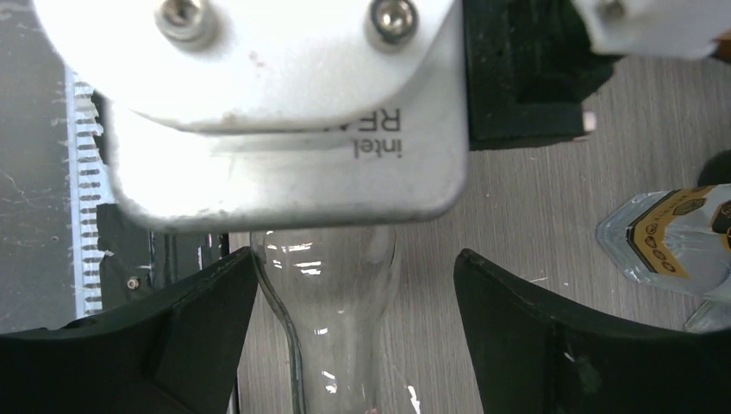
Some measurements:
In the direction the gripper is pointing, how far off is the bottle at (663, 237) in cm?
Answer: 6.4 centimeters.
Relative to the gripper, how far over to the left or right is the bottle at (663, 237) in cm?
Answer: Right: 20.7 centimeters.
